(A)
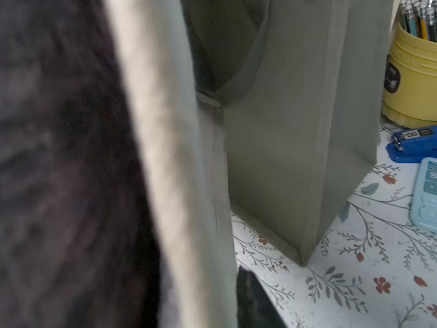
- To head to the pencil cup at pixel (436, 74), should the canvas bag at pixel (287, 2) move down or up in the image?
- down
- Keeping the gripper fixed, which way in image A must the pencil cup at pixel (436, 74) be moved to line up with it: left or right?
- left
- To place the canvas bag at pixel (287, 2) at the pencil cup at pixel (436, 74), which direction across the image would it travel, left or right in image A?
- right
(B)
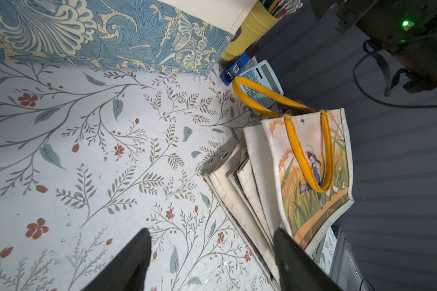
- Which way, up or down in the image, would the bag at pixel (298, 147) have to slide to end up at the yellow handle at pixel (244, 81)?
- up
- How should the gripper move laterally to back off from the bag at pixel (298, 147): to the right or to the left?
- left
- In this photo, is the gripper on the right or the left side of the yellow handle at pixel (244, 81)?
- left
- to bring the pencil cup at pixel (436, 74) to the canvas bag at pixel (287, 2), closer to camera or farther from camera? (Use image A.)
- closer
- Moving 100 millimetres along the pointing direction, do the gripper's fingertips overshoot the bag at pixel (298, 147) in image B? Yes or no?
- no
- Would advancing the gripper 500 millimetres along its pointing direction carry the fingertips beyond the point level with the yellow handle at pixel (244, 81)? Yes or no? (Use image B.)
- yes
